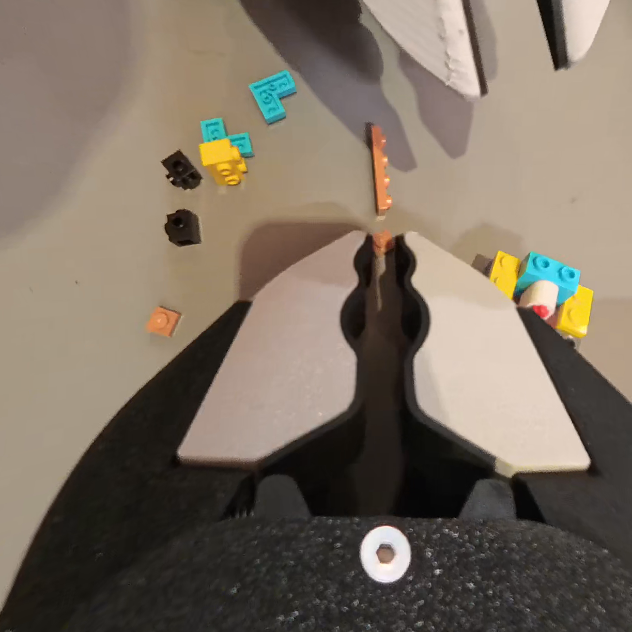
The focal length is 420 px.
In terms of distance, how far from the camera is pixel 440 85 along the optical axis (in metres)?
0.149

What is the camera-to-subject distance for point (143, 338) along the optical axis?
0.500 ft

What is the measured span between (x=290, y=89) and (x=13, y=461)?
15.1 centimetres

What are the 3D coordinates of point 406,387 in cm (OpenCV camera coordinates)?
(1.8, 1.3, 7.7)

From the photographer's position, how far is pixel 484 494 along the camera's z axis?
0.196 feet

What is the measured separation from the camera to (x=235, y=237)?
153 mm

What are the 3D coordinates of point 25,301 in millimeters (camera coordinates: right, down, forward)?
(-94, -7, 159)

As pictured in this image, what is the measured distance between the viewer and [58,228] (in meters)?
0.160

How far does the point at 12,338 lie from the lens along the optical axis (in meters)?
0.158

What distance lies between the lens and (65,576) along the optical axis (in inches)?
2.40

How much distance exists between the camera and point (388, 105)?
0.151 metres

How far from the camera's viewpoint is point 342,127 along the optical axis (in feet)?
0.499

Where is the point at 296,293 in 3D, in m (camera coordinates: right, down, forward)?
(-0.003, -0.006, 0.101)
